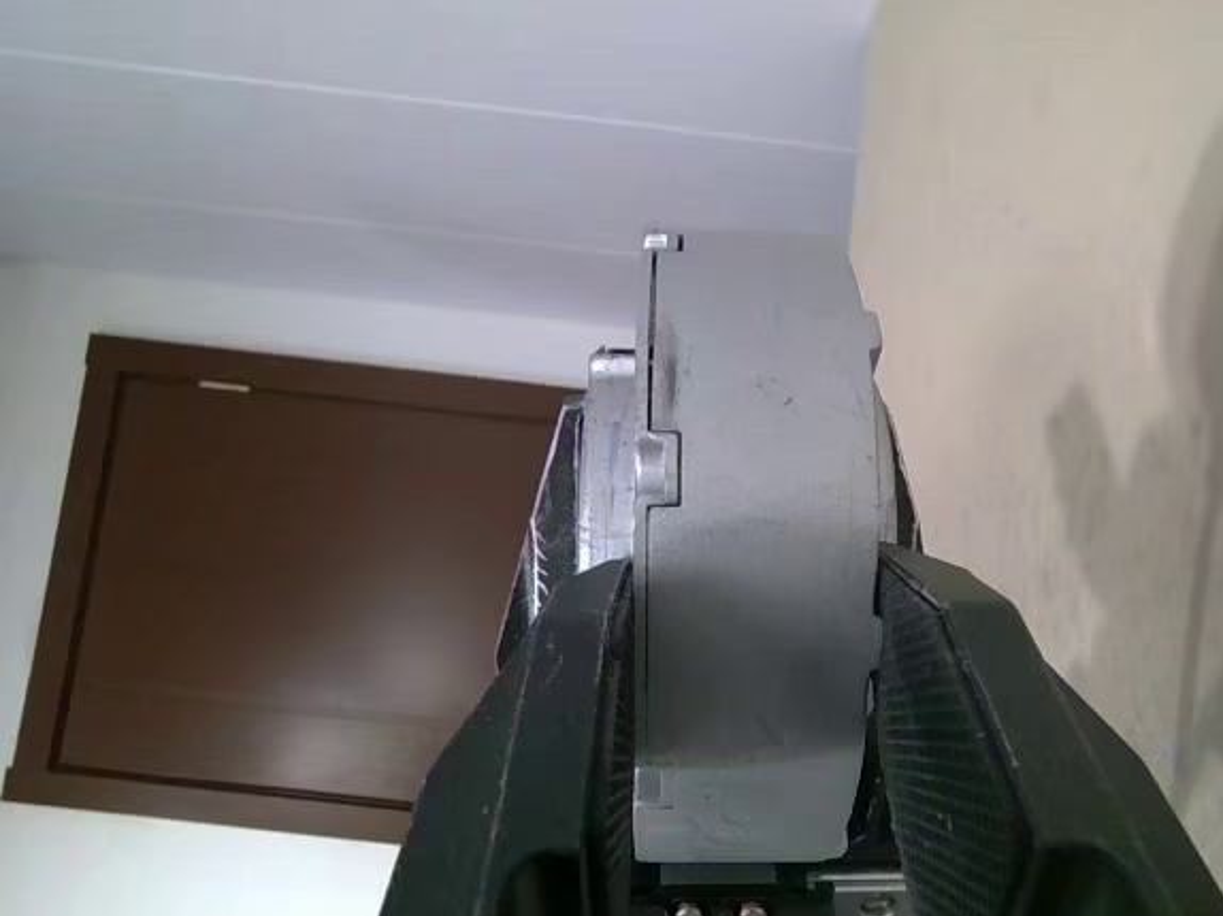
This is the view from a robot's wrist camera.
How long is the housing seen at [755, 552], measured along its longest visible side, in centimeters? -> 8.0 cm
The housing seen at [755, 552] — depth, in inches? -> 3.5 in
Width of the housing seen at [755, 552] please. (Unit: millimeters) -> 26 mm
